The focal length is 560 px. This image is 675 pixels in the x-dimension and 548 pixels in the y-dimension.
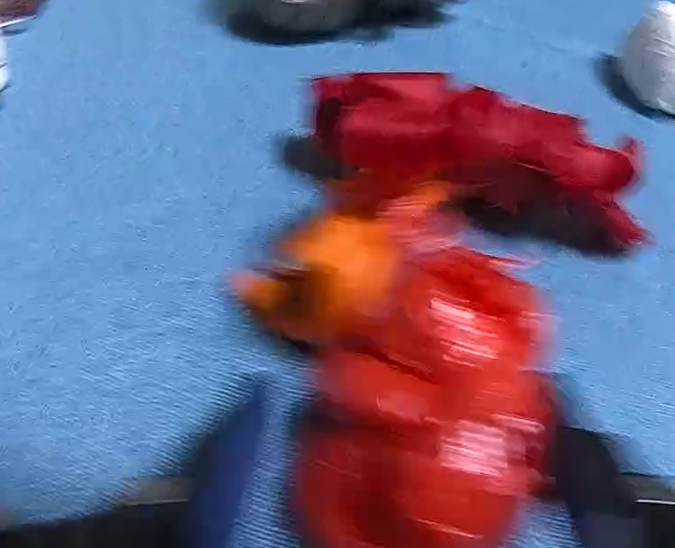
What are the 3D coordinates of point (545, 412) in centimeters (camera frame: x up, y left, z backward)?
(-2.9, -4.3, -10.8)

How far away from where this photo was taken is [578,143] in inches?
6.73

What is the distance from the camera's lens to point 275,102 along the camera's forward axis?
0.745 ft

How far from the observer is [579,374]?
16.1 cm

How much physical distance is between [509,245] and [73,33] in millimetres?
246

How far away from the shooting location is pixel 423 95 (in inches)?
6.33

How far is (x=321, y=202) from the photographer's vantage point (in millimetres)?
195

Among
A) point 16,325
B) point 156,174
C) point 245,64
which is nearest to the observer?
point 16,325

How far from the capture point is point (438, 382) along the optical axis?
0.109 meters

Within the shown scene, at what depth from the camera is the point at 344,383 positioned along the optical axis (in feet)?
0.371

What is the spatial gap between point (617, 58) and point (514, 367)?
0.236m

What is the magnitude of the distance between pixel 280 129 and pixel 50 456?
0.485 feet

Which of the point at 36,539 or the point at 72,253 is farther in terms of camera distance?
the point at 72,253

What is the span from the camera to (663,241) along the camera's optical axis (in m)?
0.198

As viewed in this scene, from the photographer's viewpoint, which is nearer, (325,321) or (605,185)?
(325,321)

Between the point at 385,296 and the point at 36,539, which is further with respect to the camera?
the point at 385,296

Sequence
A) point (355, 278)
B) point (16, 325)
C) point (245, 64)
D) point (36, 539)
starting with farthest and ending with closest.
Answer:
point (245, 64)
point (16, 325)
point (355, 278)
point (36, 539)

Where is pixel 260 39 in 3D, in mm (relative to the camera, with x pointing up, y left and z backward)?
(115, 40, -256)

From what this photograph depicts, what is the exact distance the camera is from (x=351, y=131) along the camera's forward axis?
158 millimetres

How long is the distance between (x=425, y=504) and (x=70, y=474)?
9.7 centimetres

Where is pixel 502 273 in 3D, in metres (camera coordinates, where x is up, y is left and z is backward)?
(0.000, -0.038, -0.126)

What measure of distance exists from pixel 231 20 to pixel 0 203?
6.01 inches

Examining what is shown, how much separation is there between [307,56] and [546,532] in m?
0.222
